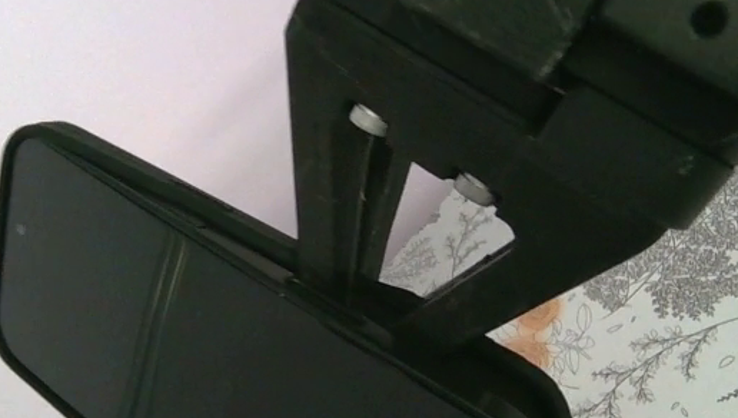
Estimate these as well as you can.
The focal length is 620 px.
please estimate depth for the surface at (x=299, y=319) 12.5 centimeters
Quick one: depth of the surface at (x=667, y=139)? 7.0 centimeters
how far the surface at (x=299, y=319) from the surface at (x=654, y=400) 26.0 centimeters
